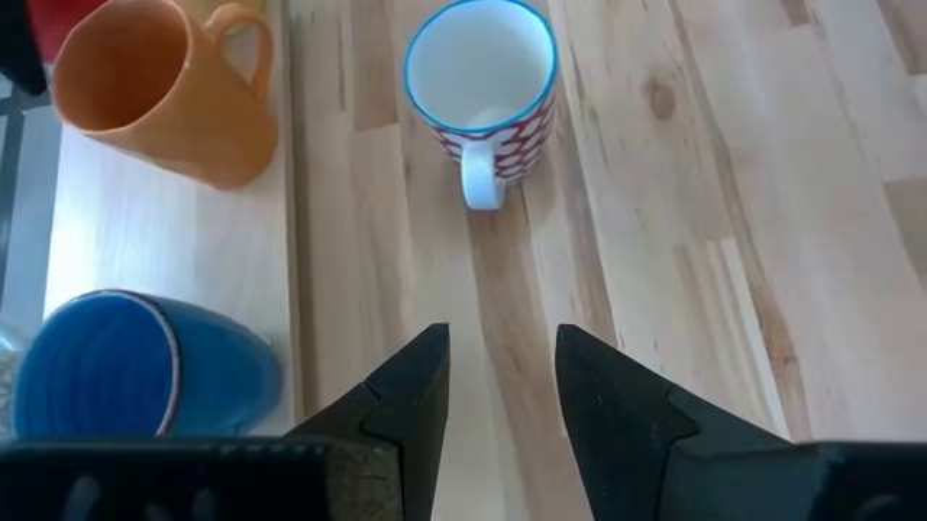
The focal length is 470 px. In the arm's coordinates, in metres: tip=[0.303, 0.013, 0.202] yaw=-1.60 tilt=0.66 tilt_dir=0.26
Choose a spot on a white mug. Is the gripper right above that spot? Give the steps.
White mug: pixel (481, 58)
Going straight down, the gripper lands at: (551, 379)
Error right in the picture ≈ -0.028 m
Error up in the picture ≈ 0.184 m
Picture right, in the arm's axes = (cos(yaw), sin(yaw)) = (cos(-1.60), sin(-1.60)) = (-0.029, -1.000)
Picture up, in the arm's axes = (-sin(yaw), cos(yaw)) = (1.000, -0.029)
Move = error right · picture right + error up · picture up = -0.028 · (-0.029, -1.000) + 0.184 · (1.000, -0.029) = (0.185, 0.023) m
Goal = tip + move = (0.303, 0.013) + (0.185, 0.023) = (0.488, 0.036) m
Length of the move = √(0.185² + 0.023²) = 0.186 m
Lined up (within 0.02 m)? 0.186 ≥ 0.02, so no
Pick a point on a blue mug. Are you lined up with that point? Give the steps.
Blue mug: pixel (142, 368)
Going straight down, the gripper lands at: (551, 379)
Error right in the picture ≈ -0.217 m
Error up in the picture ≈ 0.003 m
Picture right, in the arm's axes = (cos(yaw), sin(yaw)) = (cos(-1.60), sin(-1.60)) = (-0.029, -1.000)
Picture up, in the arm's axes = (-sin(yaw), cos(yaw)) = (1.000, -0.029)
Move = error right · picture right + error up · picture up = -0.217 · (-0.029, -1.000) + 0.003 · (1.000, -0.029) = (0.009, 0.217) m
Goal = tip + move = (0.303, 0.013) + (0.009, 0.217) = (0.312, 0.230) m
Length of the move = √(0.009² + 0.217²) = 0.217 m
Lined up (within 0.02 m)? 0.217 ≥ 0.02, so no
